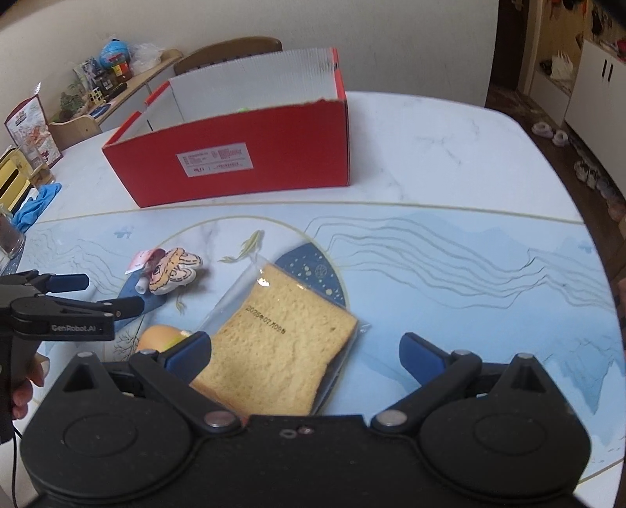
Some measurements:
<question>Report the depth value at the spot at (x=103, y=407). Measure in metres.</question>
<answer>0.050m</answer>
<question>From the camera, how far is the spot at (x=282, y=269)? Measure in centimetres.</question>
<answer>27.0cm</answer>
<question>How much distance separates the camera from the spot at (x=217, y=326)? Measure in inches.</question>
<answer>9.6in</answer>
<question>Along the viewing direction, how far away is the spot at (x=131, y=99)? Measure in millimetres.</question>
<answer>710mm</answer>
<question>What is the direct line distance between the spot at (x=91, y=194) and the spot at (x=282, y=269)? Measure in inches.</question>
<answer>16.5in</answer>
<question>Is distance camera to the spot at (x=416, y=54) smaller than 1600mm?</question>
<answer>yes</answer>
